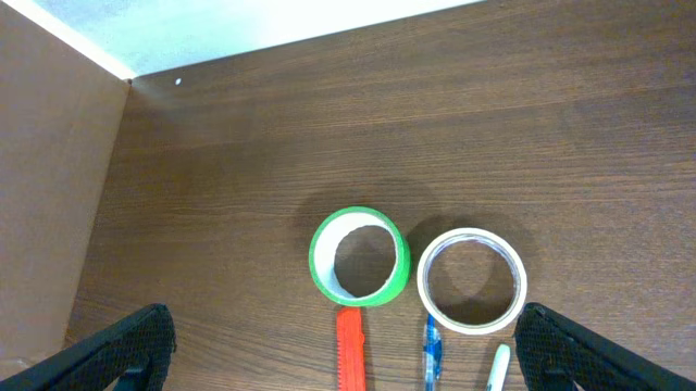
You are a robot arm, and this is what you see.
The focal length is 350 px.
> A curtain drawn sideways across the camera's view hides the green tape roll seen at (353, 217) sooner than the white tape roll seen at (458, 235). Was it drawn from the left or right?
left
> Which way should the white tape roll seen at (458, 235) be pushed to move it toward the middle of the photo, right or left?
left
